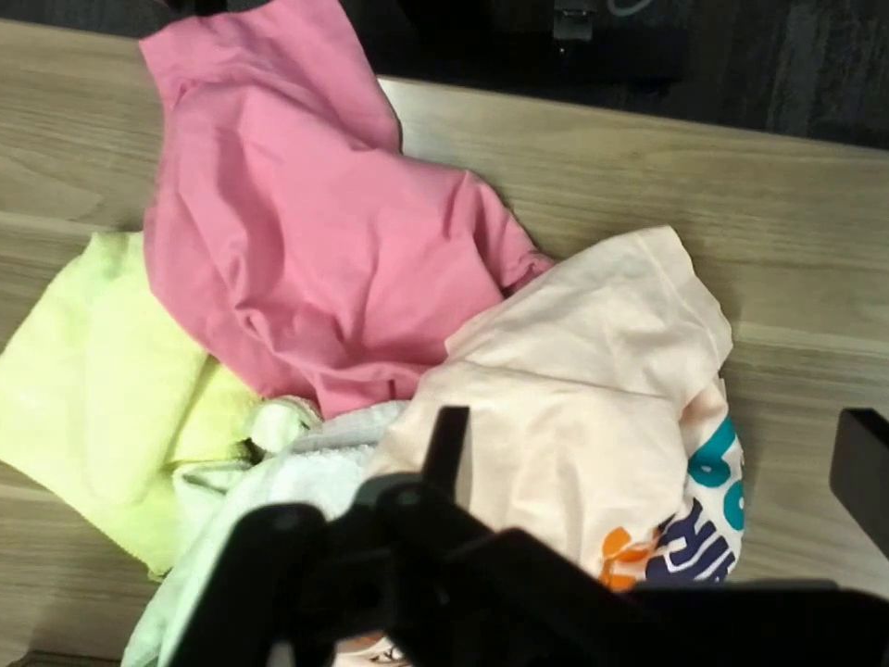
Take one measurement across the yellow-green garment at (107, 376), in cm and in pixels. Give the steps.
Physical size ≈ 14.2 cm
Endpoints: (26, 319), (224, 459)
Size in pixels = √((224 - 26)² + (459 - 319)²) = 242 px
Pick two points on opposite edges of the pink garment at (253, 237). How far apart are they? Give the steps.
Physical size ≈ 15.9 cm
Endpoints: (166, 309), (396, 120)
Size in pixels = √((396 - 166)² + (309 - 120)²) = 298 px
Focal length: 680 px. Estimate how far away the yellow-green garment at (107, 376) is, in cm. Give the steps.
Distance from the camera = focal length · physical size / size in pixels = 680 · 14.2 / 242 = 39.9 cm
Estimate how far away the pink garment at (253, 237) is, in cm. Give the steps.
Distance from the camera = focal length · physical size / size in pixels = 680 · 15.9 / 298 = 36.3 cm
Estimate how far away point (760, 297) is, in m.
0.40
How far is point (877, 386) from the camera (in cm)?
40.4
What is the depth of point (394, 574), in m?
0.11
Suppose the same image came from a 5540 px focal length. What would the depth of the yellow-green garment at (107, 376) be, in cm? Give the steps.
Distance from the camera = focal length · physical size / size in pixels = 5540 · 14.2 / 242 = 325.1 cm
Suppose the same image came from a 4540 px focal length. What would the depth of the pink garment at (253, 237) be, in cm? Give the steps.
Distance from the camera = focal length · physical size / size in pixels = 4540 · 15.9 / 298 = 242.2 cm
